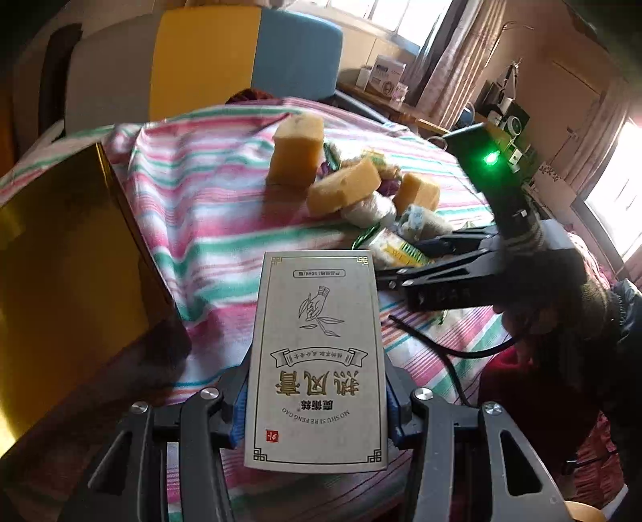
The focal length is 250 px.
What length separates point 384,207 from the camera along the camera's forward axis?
24.8cm

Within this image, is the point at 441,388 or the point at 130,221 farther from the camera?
the point at 441,388

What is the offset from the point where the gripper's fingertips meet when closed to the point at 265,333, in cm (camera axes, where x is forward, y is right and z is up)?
(-3.5, -2.0, 1.4)

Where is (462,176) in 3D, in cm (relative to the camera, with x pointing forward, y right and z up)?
(55.7, 40.7, 29.0)

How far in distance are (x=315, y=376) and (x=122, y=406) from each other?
0.12 m

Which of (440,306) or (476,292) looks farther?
(440,306)

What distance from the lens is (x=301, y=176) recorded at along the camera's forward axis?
0.854 feet

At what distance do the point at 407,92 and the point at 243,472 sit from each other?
6.131 ft

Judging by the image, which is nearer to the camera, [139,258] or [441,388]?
[139,258]

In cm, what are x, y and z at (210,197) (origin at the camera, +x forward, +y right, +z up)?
(21.9, -10.4, 8.2)

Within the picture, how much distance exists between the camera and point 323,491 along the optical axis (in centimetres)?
10.8

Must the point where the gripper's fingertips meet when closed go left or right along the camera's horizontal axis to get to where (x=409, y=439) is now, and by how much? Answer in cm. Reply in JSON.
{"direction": "right", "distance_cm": 2.9}

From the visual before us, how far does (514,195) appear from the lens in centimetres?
11.4

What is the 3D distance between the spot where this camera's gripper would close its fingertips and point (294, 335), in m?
0.04

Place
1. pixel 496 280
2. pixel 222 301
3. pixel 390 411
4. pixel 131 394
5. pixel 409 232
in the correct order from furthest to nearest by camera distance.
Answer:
pixel 409 232
pixel 222 301
pixel 496 280
pixel 131 394
pixel 390 411

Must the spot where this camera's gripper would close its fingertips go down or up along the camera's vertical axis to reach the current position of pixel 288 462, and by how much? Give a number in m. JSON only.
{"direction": "down", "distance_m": 0.028}

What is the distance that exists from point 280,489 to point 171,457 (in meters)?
0.07

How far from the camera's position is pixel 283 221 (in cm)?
22.9

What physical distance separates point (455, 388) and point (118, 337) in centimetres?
23.5

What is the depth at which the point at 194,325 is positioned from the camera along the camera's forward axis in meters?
0.15

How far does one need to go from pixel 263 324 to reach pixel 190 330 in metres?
0.08

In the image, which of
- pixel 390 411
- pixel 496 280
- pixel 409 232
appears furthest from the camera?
pixel 409 232

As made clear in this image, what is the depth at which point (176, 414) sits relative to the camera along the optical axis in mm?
66

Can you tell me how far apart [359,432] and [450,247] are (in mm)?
206

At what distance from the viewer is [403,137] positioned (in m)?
0.66

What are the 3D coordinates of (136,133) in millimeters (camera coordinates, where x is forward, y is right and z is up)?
(265, -287, 235)

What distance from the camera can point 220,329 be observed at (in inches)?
5.66
